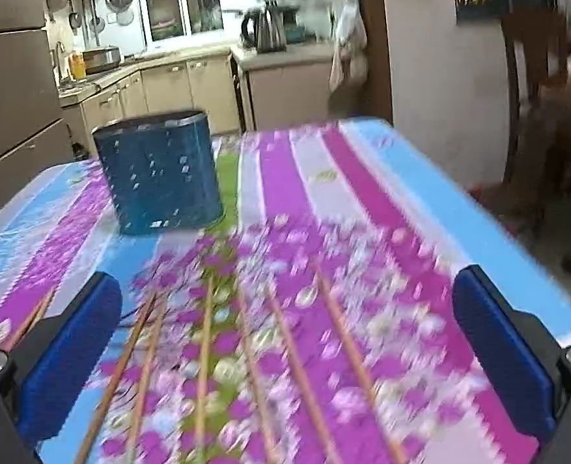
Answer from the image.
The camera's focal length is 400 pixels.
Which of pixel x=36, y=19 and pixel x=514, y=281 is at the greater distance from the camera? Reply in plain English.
Pixel x=36, y=19.

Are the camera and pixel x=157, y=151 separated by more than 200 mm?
yep

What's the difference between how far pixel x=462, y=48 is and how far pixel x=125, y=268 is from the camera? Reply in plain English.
Close to 1085 mm.

